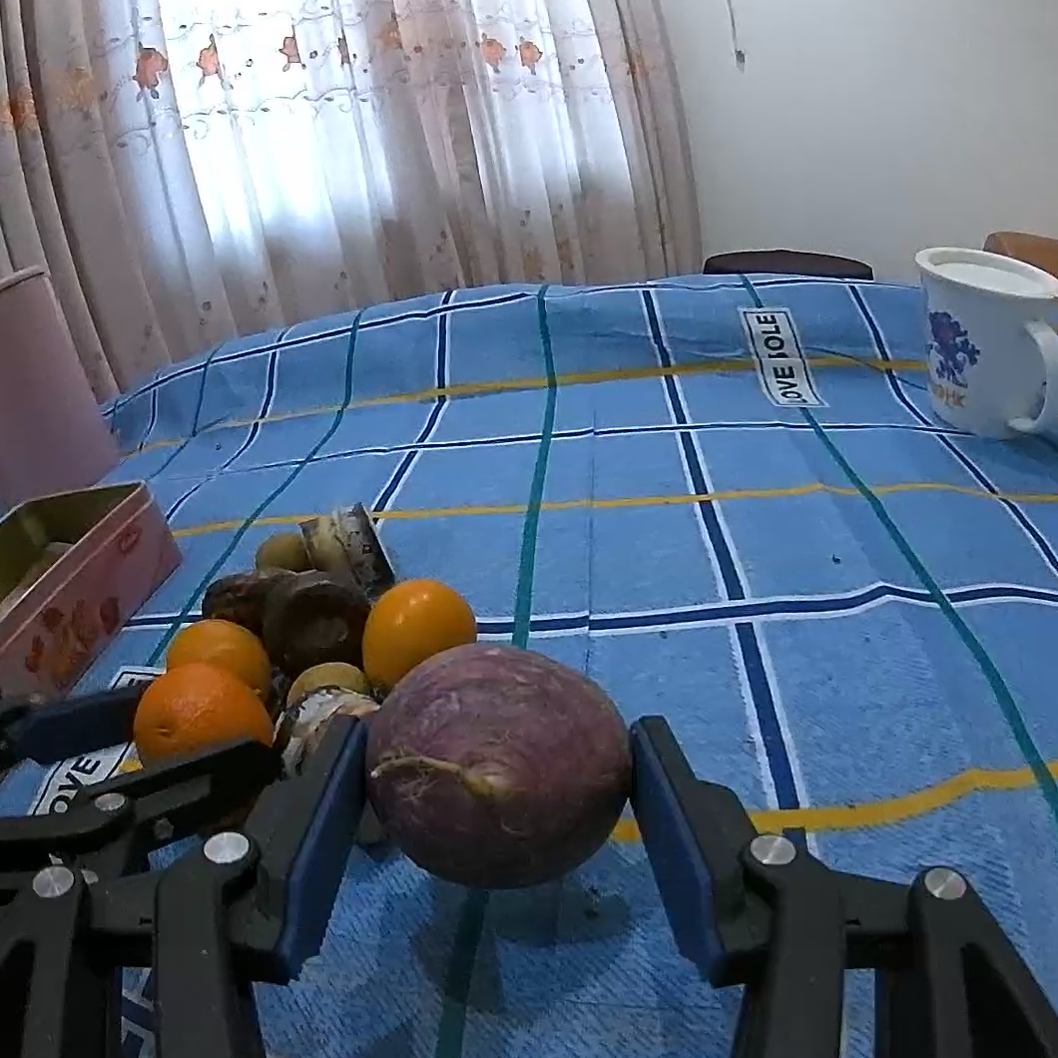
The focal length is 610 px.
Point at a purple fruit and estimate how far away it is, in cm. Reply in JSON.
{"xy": [500, 765], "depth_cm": 9.2}
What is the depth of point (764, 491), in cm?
24.9
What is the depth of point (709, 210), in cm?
207.3
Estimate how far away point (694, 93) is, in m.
1.794
